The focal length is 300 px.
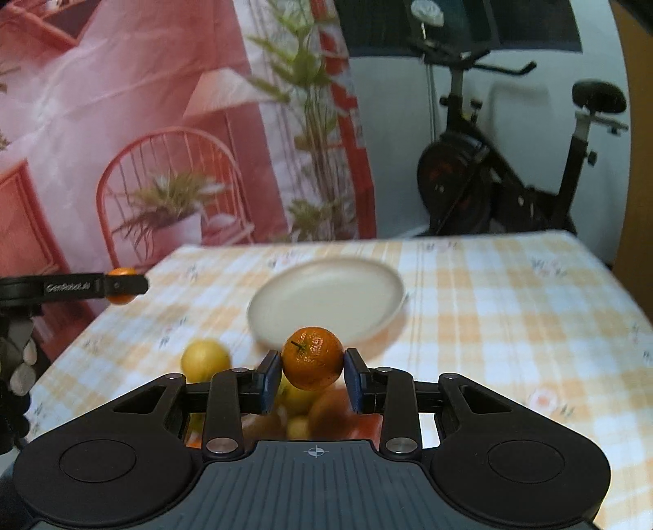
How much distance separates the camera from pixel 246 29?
0.625 m

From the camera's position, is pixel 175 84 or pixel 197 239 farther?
pixel 197 239

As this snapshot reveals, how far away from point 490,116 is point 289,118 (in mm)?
1019

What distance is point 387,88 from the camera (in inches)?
49.29

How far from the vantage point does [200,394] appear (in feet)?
0.289

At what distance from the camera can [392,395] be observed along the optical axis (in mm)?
82

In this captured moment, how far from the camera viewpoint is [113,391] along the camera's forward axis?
32.2cm

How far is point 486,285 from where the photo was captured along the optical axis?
1.159ft

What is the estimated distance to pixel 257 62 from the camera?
69.1 cm

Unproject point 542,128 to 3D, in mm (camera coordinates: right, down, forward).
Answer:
(981, -670, 892)

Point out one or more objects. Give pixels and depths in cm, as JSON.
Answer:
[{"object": "yellow lemon", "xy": [206, 359], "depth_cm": 28.1}, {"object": "smaller mandarin", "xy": [312, 358], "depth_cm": 13.4}, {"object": "beige plate", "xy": [327, 302], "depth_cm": 39.5}, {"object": "checked tablecloth", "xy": [490, 310], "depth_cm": 31.3}]

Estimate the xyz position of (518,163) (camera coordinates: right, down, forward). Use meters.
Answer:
(0.958, -0.567, 1.093)

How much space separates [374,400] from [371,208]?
109.8cm

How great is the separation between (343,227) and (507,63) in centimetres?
109.9

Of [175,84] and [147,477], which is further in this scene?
[175,84]

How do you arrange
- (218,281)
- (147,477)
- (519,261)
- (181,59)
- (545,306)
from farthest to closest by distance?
(181,59) > (218,281) > (519,261) > (545,306) > (147,477)

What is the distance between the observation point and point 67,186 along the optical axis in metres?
0.527

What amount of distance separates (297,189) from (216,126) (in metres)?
0.328
